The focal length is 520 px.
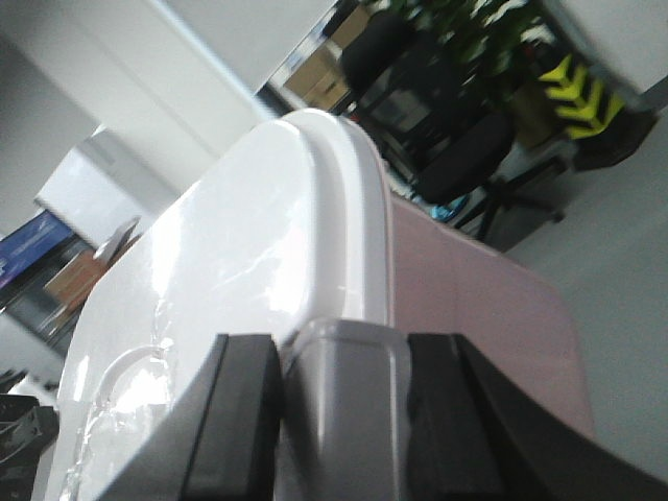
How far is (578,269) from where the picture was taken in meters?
1.757

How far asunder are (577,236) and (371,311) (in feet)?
6.465

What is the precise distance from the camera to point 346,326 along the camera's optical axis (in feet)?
0.344

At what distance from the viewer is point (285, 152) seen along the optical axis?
19.7 cm

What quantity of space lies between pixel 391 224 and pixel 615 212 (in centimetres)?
194.4

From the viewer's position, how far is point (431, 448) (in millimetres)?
77

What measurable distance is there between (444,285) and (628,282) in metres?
1.572

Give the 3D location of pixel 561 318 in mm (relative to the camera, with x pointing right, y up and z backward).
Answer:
(117, -44, -271)

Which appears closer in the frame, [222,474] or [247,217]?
[222,474]

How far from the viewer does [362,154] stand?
180mm

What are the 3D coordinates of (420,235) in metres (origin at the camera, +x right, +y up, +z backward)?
(0.031, -0.001, -0.189)

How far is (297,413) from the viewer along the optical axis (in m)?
0.100

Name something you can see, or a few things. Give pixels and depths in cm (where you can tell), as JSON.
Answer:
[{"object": "lid", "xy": [219, 252], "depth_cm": 19.9}, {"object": "office chair", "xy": [470, 146]}, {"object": "striped cone", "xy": [579, 88]}]

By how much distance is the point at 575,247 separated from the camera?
186.0 cm

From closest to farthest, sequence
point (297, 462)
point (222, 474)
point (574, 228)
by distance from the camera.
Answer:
point (222, 474)
point (297, 462)
point (574, 228)

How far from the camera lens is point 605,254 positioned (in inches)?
67.28

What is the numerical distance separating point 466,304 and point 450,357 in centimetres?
11.4
